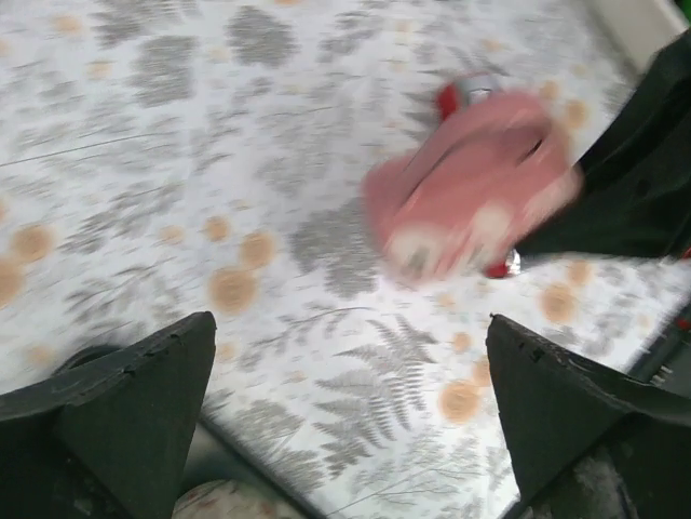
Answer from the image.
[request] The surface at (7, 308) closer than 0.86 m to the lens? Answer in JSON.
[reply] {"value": true}
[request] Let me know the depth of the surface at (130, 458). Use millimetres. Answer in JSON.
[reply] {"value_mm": 94}
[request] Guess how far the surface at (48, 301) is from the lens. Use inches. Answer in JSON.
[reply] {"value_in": 14.7}
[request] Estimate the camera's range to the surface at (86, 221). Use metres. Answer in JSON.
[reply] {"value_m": 0.383}
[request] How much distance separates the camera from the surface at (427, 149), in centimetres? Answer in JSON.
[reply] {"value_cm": 23.7}
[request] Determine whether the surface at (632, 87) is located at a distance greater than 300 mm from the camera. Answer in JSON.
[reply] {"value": true}
